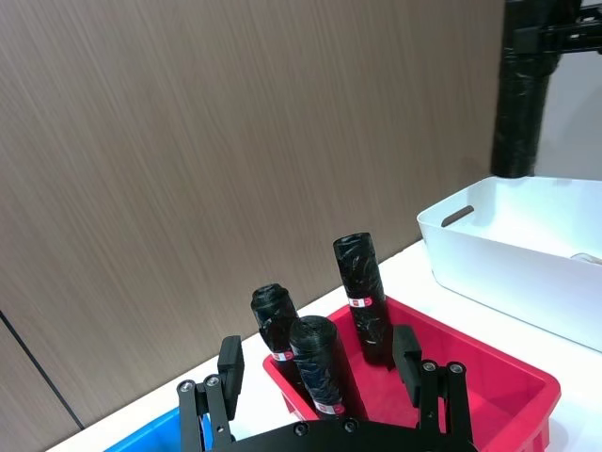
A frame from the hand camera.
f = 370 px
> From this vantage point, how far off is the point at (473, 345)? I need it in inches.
14.2 in
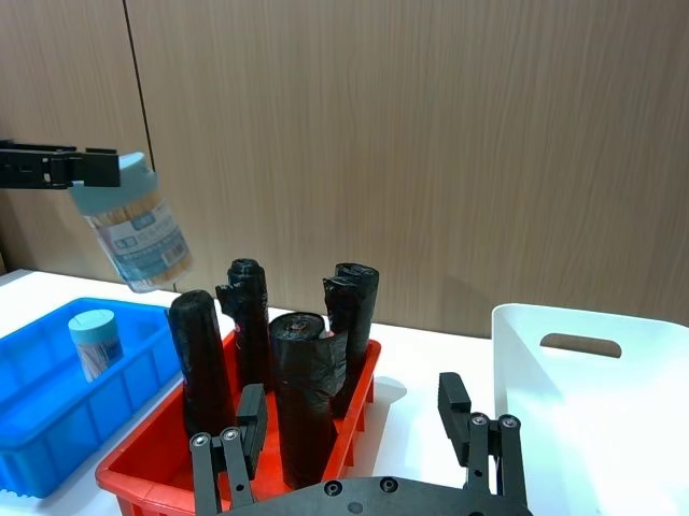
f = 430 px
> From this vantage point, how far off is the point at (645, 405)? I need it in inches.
17.5 in
